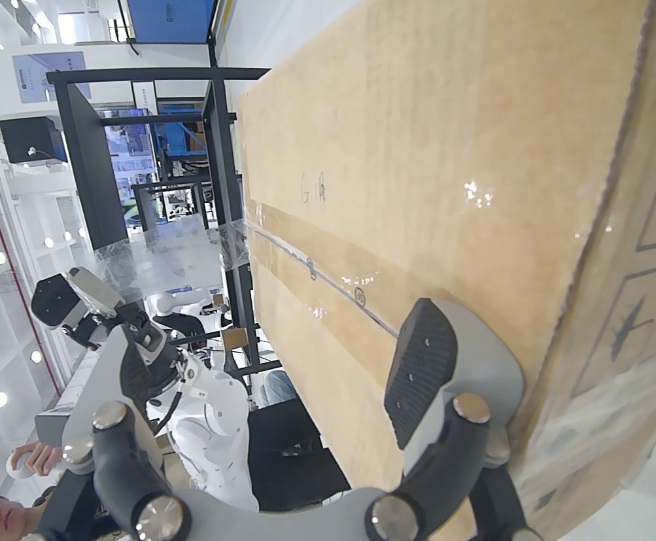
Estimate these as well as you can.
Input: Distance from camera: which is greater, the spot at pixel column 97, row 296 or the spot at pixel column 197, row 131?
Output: spot at pixel column 197, row 131
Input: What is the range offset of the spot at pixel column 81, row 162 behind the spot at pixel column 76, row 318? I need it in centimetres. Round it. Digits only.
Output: 36
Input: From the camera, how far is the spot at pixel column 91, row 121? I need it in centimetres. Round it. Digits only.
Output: 82
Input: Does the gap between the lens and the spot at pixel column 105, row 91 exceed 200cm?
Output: Yes.
